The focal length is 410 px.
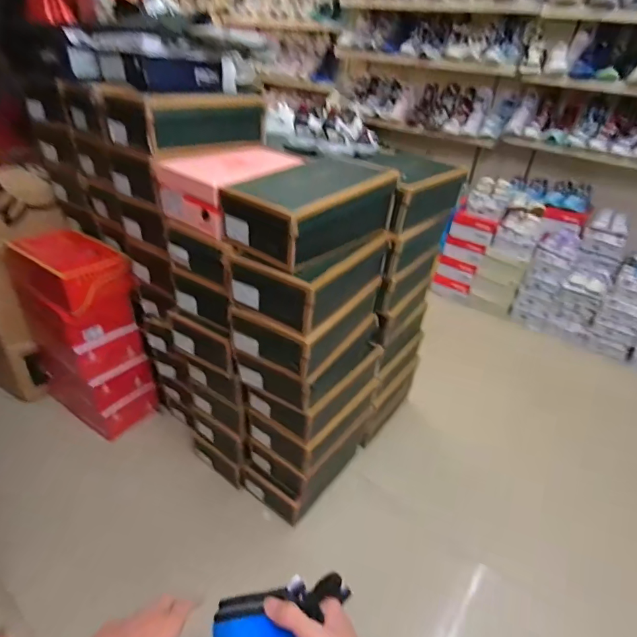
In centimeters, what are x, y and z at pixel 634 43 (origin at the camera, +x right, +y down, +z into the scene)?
(136.1, -118.4, 178.2)

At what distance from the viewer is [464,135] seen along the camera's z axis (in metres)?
2.155

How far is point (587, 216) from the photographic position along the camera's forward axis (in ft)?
6.705

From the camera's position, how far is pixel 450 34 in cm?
214.5

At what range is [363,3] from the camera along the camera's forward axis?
7.425ft

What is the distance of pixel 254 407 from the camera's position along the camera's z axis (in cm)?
101.2

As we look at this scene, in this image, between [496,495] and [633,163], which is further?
[633,163]

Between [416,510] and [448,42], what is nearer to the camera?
[416,510]

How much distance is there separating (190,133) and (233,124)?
0.115 meters

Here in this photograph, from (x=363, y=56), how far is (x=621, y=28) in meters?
1.255

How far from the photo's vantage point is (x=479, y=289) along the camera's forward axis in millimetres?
2155

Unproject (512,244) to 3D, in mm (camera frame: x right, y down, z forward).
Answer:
(954, -365, 2032)

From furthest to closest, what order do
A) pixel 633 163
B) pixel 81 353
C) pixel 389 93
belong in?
pixel 389 93
pixel 633 163
pixel 81 353

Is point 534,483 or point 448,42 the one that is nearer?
point 534,483

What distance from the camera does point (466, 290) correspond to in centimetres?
217.8

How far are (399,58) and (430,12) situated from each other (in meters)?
0.249

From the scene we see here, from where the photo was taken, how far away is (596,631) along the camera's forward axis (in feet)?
4.150

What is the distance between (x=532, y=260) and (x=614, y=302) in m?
0.387

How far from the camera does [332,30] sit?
2.435m

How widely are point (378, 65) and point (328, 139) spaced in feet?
5.685

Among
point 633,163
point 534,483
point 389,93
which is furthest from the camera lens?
point 389,93

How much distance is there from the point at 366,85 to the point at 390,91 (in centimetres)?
15.8

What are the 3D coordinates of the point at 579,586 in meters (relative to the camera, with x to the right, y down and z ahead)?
(0.867, 0.889, 1.375)
